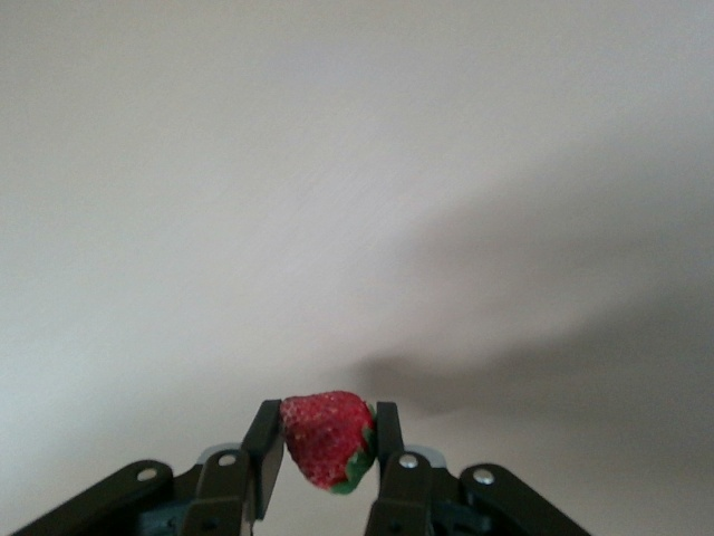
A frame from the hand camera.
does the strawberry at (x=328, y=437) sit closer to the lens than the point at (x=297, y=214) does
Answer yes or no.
yes

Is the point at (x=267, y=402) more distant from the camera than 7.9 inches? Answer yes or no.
no

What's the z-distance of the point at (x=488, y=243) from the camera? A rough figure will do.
0.18 meters

